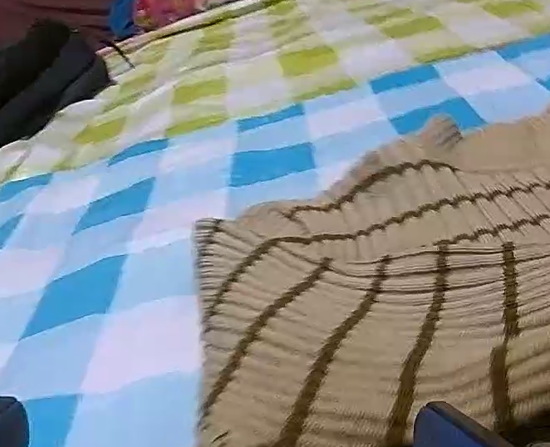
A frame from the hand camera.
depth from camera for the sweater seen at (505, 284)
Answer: 18.0 cm
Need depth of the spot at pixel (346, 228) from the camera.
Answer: 28.4 cm
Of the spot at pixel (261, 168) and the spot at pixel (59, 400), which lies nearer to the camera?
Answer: the spot at pixel (59, 400)
